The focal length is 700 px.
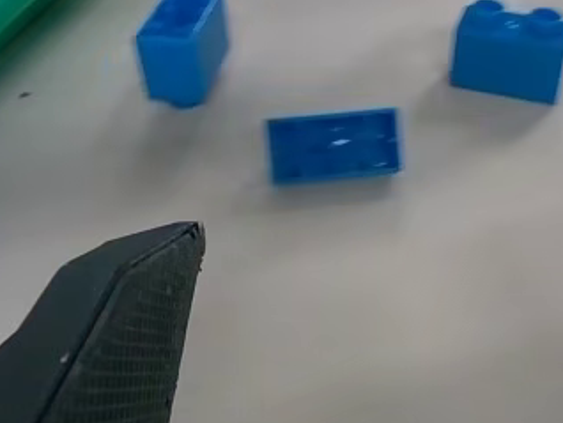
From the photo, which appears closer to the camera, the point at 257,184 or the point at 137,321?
the point at 137,321

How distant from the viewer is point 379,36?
231mm

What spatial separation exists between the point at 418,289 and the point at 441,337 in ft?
0.045

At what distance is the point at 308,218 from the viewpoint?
0.560 ft

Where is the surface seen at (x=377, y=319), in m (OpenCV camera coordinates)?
(0.020, 0.022, 0.144)

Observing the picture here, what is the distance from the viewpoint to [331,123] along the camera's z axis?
0.569 ft

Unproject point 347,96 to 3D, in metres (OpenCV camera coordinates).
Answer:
(0.020, -0.034, 0.207)

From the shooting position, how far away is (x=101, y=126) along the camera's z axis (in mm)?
207

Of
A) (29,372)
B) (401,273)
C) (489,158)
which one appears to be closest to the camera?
(29,372)

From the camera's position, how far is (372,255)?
15.9 centimetres

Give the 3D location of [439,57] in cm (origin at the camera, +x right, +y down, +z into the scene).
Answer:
(5.1, -4.9, 21.9)

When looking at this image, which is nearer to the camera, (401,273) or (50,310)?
(50,310)

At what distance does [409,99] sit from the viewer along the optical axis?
0.203m

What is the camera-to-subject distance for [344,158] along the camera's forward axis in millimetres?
175

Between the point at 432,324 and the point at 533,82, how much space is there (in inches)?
3.54

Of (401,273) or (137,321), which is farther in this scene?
(401,273)

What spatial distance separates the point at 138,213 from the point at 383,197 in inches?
2.36

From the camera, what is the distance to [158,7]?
207 millimetres

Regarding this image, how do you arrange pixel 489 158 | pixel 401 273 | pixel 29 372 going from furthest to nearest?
pixel 489 158, pixel 401 273, pixel 29 372

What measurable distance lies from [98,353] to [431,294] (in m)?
0.093

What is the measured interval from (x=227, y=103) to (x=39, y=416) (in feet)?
0.511

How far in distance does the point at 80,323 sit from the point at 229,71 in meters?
0.160

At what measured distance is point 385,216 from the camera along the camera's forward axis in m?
0.168
